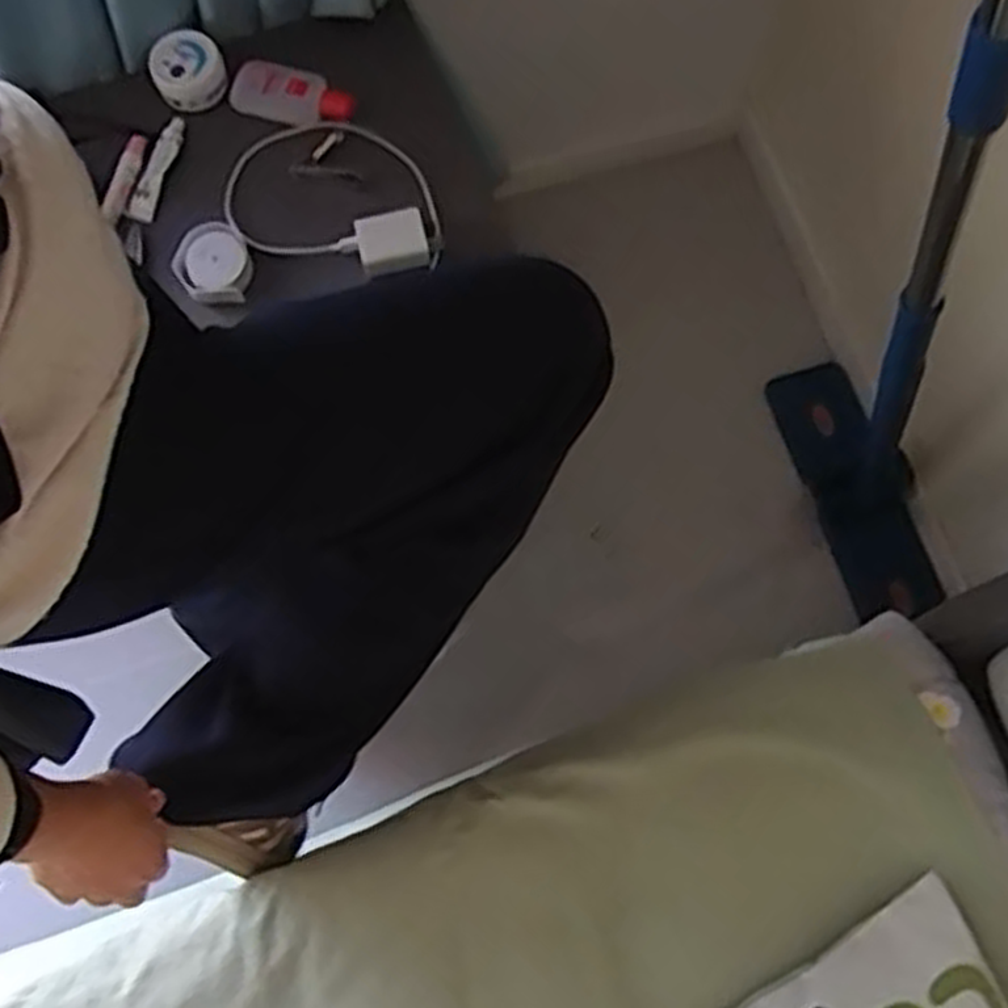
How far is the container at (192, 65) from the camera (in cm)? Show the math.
Edges: (187, 28), (187, 113)
Real size ~ 8.1 cm
Apparent size = 113 - 28 = 85 px
Focal length ~ 990 px
Depth = focal length * real size / apparent size = 990 * 8.1 / 85 = 94.3 cm
